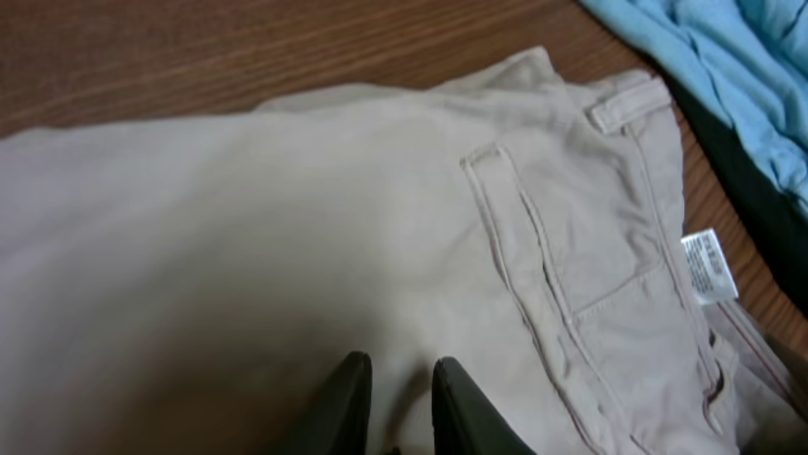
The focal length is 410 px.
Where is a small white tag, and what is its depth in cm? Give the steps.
Pixel: (713, 283)
Edges: (699, 233), (719, 301)
Size in the image = √((719 - 699)² + (301 - 233)²) = 71 px
True size ≈ 4.2 cm
Distance from the camera = focal length × true size / size in the image = 410 × 4.2 / 71 = 24.3 cm
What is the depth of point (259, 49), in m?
0.185
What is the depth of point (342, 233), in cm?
17.5
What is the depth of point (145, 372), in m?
0.138
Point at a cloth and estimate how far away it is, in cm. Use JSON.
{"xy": [727, 44], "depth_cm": 29.5}
